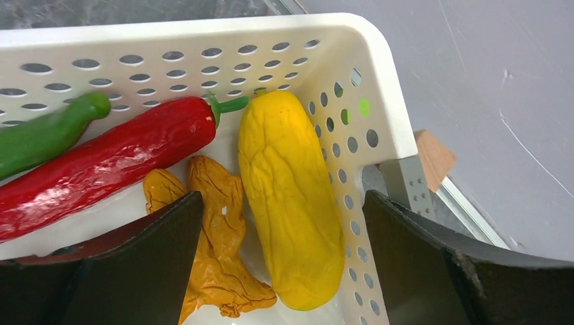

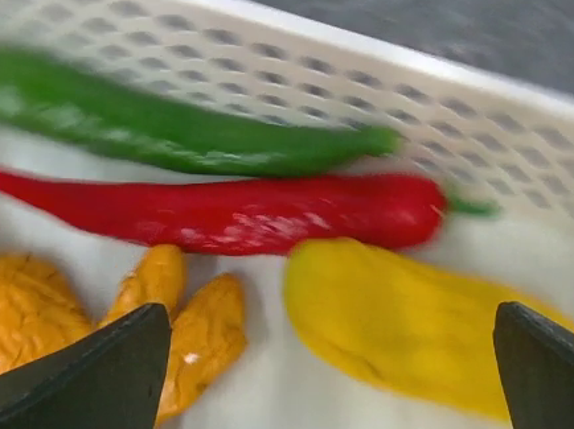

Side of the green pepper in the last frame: left.
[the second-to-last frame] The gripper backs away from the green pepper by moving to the right.
